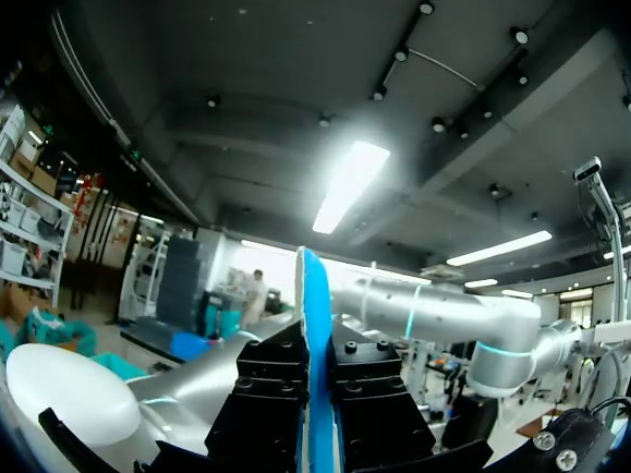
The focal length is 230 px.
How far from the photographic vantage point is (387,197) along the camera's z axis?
3179mm

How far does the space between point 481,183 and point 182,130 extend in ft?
12.427

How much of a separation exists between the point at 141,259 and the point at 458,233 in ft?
18.444

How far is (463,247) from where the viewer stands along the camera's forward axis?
3723 millimetres

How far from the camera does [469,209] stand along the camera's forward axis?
8.114ft

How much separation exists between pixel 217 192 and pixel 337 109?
291.3cm

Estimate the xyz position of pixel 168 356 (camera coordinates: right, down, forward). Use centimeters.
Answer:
(-95.6, 77.3, 111.7)

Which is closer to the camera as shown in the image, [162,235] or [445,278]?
[162,235]

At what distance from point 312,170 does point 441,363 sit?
2.702 metres

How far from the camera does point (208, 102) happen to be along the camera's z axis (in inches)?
80.37

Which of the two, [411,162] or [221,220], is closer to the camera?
[411,162]

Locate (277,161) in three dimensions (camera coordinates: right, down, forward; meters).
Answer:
(-0.487, -0.952, 2.812)

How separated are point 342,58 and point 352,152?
32.81 inches

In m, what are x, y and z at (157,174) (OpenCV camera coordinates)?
(-2.468, -0.968, 2.895)

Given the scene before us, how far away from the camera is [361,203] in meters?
3.564

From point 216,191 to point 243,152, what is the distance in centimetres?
156.8

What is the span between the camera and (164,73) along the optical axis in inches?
64.08

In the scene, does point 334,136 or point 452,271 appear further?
point 452,271

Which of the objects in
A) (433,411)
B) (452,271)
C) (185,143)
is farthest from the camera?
(452,271)

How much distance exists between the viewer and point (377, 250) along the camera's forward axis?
15.523 ft

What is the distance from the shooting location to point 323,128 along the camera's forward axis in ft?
7.555

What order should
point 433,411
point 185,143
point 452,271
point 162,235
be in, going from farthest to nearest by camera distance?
1. point 452,271
2. point 162,235
3. point 185,143
4. point 433,411

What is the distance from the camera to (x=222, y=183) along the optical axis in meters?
3.682
